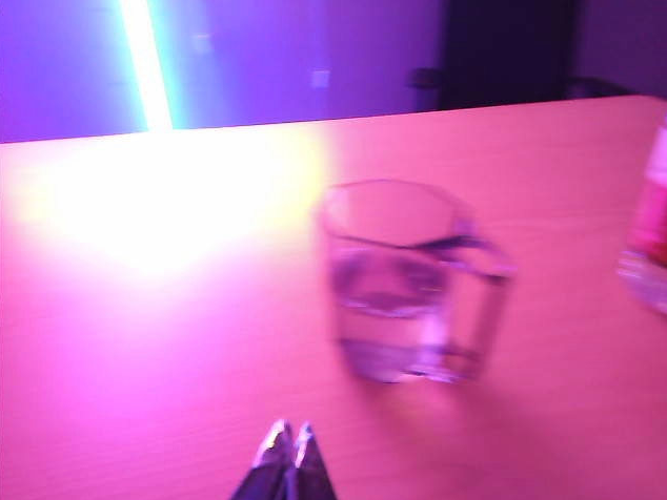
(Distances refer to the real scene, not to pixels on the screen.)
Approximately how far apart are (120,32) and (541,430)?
1738mm

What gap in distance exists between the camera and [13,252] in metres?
0.406

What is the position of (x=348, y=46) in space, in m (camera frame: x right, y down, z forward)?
(0.057, -0.764, 1.800)

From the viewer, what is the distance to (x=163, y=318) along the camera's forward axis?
1.097 feet

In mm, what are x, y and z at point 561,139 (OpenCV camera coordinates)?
(318, -155, 666)

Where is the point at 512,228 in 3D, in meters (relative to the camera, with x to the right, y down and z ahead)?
(0.170, -0.020, 0.450)

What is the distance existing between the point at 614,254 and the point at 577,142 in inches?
11.96

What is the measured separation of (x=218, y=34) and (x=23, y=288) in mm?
1527

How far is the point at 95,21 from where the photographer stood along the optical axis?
5.036 feet

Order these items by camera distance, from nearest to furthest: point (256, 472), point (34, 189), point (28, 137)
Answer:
point (256, 472), point (34, 189), point (28, 137)

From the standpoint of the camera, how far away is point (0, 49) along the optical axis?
1.488 m

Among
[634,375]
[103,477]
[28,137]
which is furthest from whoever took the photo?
[28,137]

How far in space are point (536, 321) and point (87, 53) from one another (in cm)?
170.0

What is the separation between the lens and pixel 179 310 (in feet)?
1.123

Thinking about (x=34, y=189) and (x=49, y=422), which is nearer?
(x=49, y=422)

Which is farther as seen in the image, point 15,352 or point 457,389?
point 15,352

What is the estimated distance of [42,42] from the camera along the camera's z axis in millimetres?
1516

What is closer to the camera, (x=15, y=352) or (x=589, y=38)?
(x=15, y=352)

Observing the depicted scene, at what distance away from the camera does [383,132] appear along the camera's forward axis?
27.00 inches

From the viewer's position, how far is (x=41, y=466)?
0.239m

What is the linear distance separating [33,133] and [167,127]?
433 millimetres

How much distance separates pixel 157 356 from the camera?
0.998 feet

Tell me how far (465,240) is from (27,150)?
1.948 ft
